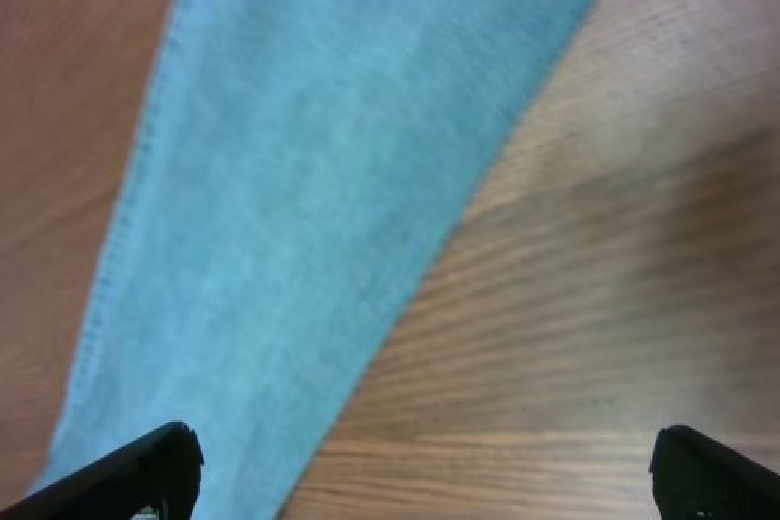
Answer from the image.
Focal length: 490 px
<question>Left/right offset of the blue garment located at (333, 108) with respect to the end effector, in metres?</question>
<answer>left by 0.049 m</answer>
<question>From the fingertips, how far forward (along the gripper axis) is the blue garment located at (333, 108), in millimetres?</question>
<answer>196 mm</answer>
